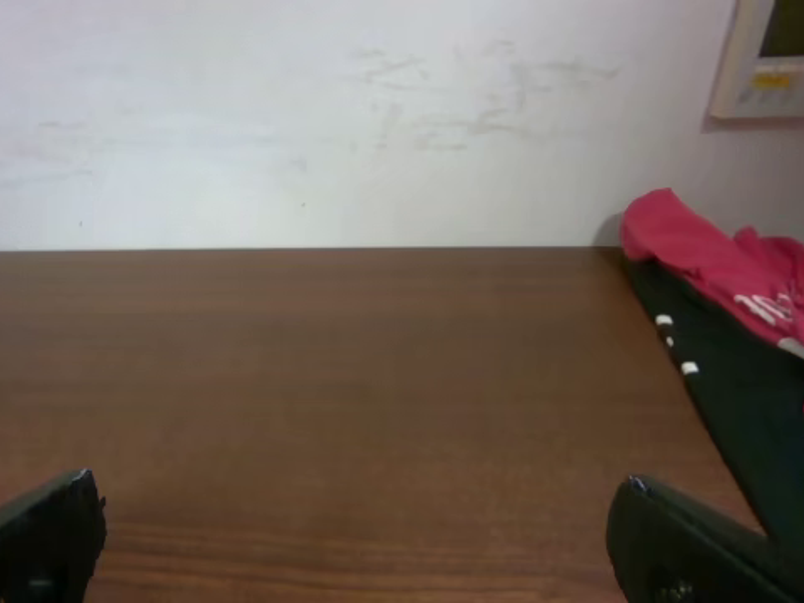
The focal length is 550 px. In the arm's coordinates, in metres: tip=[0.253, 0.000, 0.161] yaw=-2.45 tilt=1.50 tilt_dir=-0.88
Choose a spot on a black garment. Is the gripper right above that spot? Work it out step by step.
Black garment: at (793, 453)
Spot straight below the gripper: below the picture
Gap right in the picture ≈ 0.260 m
Gap up in the picture ≈ 0.177 m
Picture right, in the arm's axes = (cos(yaw), sin(yaw)) = (cos(-2.45), sin(-2.45)) = (-0.770, -0.638)
Picture up, in the arm's axes = (-sin(yaw), cos(yaw)) = (0.638, -0.770)
Move = gap right × picture right + gap up × picture up = 0.260 × (-0.770, -0.638) + 0.177 × (0.638, -0.770) = (-0.087, -0.302) m
Target = tip + move = (0.253, 0.000) + (-0.087, -0.302) = (0.166, -0.302) m
Length of the move = √((-0.087)² + (-0.302)²) = 0.314 m
Lined up (within 0.02 m)? 0.314 ≥ 0.02, so no
